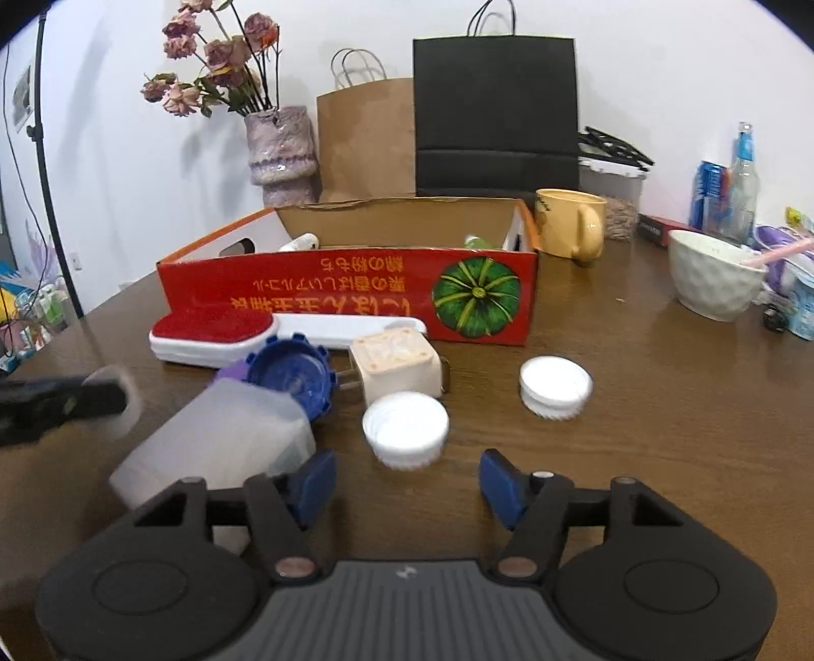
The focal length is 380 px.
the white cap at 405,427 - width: 3.9 centimetres.
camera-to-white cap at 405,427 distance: 17.4 centimetres.
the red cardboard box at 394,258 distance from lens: 24.3 centimetres.
